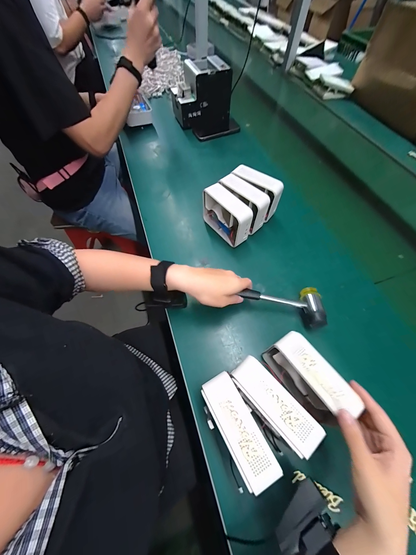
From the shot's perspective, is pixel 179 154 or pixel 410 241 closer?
pixel 410 241

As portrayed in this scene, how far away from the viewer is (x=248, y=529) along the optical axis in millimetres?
260

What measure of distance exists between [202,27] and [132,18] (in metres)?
0.638

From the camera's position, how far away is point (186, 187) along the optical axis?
0.747 meters

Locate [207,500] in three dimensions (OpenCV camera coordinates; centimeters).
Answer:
(-0.4, 90.9, 83.7)

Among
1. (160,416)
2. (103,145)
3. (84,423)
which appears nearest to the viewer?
(84,423)

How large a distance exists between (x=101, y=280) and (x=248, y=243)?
33.1cm

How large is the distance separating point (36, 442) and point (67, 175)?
85.1 cm

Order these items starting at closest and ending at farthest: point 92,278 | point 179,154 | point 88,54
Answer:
1. point 92,278
2. point 179,154
3. point 88,54

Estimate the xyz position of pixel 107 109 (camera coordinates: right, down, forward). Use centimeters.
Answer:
(-27.6, -46.0, 56.3)

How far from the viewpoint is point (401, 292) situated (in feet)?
1.470

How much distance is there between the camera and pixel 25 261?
0.235 meters

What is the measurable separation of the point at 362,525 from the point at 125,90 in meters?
0.954

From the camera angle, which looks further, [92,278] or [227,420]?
[92,278]

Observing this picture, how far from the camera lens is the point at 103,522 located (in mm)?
186

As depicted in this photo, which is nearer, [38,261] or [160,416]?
[38,261]

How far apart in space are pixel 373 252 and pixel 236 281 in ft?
1.261

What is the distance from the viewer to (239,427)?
24.7 centimetres

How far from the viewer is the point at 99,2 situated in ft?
3.943

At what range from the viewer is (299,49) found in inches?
40.60

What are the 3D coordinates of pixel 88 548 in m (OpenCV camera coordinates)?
(-0.100, 0.227, 0.172)

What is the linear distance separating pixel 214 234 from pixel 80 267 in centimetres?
31.5

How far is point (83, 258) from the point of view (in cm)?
33.6
